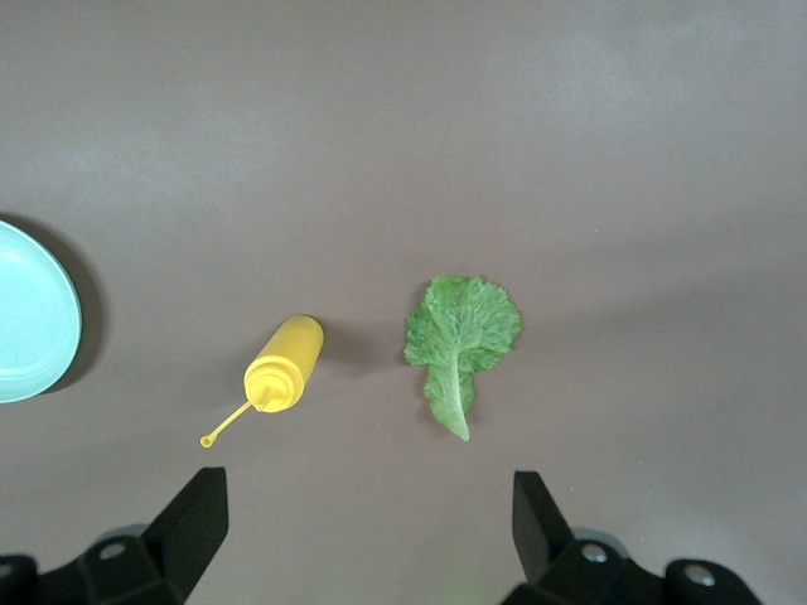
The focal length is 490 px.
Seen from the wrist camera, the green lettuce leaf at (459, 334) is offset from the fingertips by sixty-nine millimetres right.
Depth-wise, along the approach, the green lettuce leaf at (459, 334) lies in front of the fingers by three hundred forty-three millimetres.
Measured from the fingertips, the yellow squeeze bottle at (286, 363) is two hundred thirty-four millimetres away.
